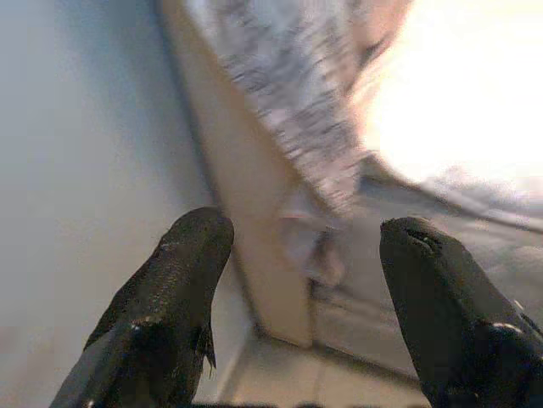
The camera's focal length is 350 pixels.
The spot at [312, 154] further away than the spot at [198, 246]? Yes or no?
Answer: Yes
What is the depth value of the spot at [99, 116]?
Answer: Roughly 0.293m
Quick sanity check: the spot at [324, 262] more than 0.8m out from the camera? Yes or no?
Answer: No
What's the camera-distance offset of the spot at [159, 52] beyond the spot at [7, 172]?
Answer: Roughly 0.096m
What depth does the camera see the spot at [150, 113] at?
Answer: Roughly 0.341m
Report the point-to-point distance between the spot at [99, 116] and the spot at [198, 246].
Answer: Roughly 0.267m
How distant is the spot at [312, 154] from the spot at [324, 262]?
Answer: Roughly 0.249m
